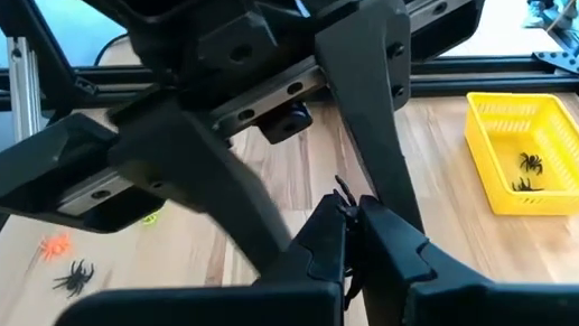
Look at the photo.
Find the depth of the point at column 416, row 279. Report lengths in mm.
60 mm

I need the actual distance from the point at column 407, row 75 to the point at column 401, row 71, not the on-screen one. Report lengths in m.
0.004 m

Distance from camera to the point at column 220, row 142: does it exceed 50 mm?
Yes

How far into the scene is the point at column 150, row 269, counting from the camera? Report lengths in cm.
35.8 cm

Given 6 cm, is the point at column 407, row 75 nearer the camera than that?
No

